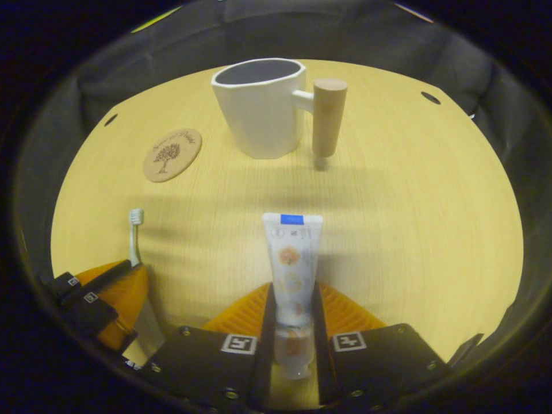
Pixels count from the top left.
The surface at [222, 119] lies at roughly 23.1 cm from the camera.
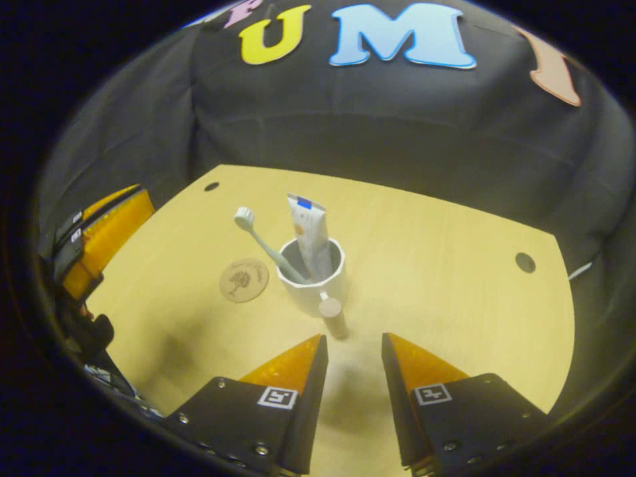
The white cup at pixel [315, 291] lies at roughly 22.6 cm from the camera.
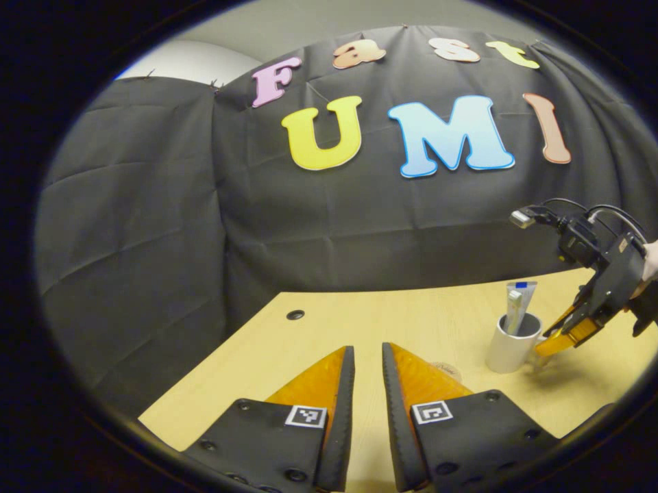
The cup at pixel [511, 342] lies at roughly 23.4 cm from the camera.
